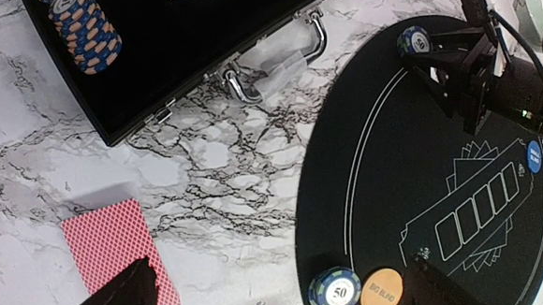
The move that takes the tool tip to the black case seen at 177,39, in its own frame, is eight centimetres to the left, four centimetres up and seventeen centimetres forward.
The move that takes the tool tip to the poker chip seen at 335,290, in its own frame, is five centimetres to the right, fourteen centimetres down and eight centimetres forward.
